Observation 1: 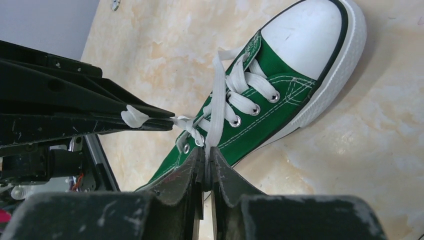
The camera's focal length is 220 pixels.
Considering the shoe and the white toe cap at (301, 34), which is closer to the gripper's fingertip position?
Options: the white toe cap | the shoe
the shoe
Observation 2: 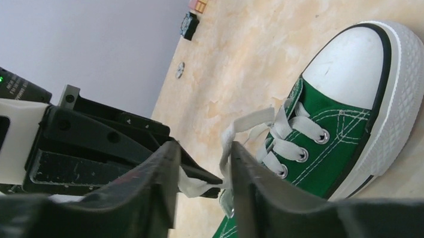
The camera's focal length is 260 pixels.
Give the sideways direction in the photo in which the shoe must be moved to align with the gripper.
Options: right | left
left
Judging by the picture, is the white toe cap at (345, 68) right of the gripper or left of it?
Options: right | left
right
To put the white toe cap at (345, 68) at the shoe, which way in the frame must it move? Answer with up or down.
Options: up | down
down
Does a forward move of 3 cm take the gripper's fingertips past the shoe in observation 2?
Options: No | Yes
Yes
